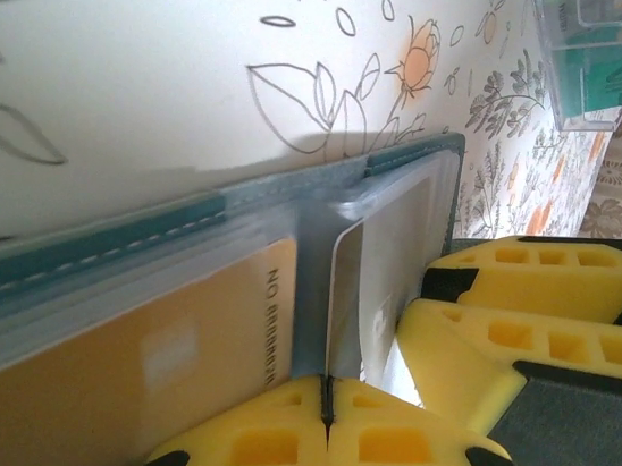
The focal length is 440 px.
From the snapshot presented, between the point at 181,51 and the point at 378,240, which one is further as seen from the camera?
the point at 378,240

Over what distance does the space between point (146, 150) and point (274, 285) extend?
0.030 m

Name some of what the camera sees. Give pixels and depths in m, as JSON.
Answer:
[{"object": "orange-tan credit card", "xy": [122, 363], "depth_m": 0.056}]

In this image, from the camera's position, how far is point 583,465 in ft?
0.299

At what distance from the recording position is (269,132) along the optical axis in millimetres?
79

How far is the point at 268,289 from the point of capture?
0.076 m

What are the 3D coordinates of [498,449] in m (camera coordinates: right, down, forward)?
(0.027, 0.031, 0.062)

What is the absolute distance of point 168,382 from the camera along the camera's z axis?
0.063 meters

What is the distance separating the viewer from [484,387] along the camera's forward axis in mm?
96

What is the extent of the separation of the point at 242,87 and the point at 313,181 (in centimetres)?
2.4

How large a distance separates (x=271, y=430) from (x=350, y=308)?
3.4 cm

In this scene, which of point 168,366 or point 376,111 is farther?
point 376,111

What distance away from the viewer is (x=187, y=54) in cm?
6.2

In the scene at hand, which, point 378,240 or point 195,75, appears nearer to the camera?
point 195,75

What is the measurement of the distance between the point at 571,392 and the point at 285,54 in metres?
0.085

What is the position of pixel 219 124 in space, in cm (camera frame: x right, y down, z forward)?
(-1.4, -1.7, 7.0)

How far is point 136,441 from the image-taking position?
0.061m

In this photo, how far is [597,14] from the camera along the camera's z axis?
17.6 centimetres
